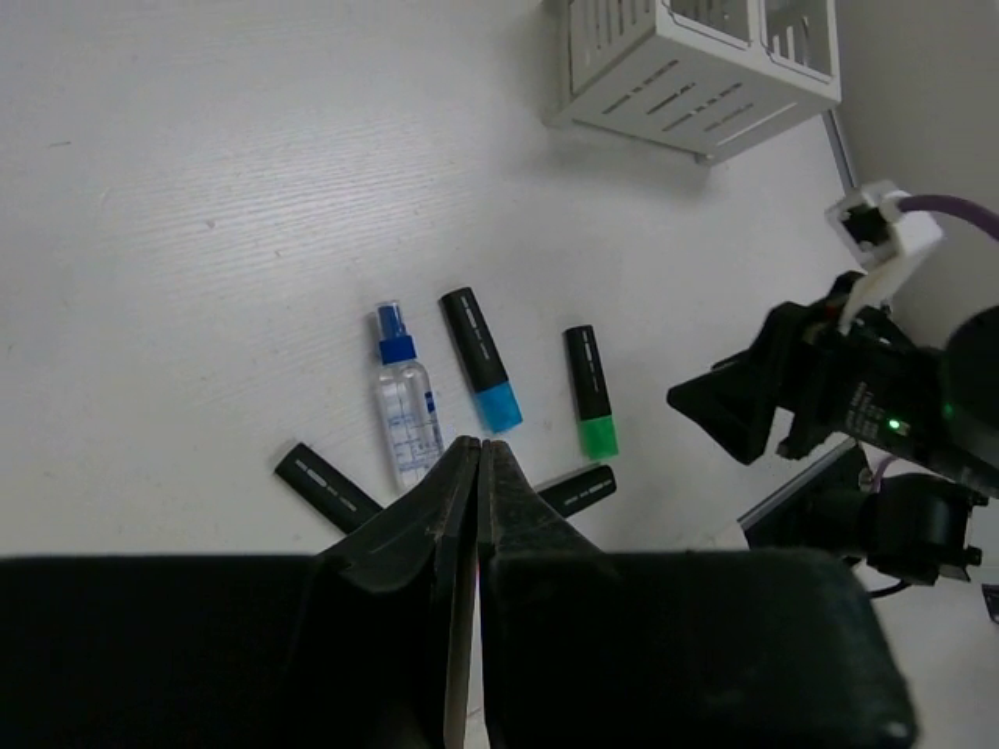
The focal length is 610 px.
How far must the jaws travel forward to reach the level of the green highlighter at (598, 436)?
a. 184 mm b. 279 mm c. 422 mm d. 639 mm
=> a.
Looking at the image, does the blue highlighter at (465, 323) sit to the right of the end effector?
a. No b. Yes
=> a.
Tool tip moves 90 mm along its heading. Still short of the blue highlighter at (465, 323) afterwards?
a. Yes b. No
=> a.
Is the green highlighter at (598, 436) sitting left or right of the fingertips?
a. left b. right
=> b.
